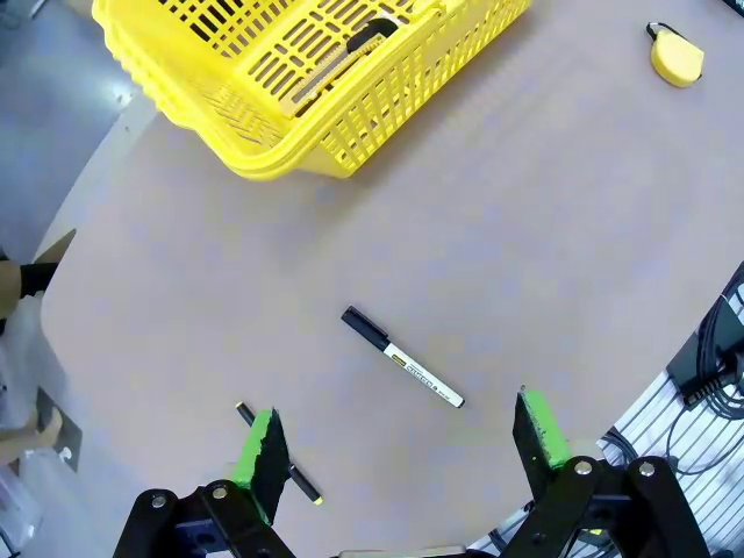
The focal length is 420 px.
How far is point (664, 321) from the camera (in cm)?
34.7
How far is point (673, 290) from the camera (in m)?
0.344
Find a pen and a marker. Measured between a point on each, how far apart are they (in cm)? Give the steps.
Pen: pixel (306, 488), depth ≈ 40.5 cm
Marker: pixel (352, 316), depth ≈ 38.8 cm
Gap in the image plane ≈ 19.0 cm
Depth gap = 40.5 - 38.8 = 1.7 cm
Total distance = √(gap in the image plane² + depth gap²) = √(19.0² + 1.7²) = 19.1 cm
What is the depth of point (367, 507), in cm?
40.2
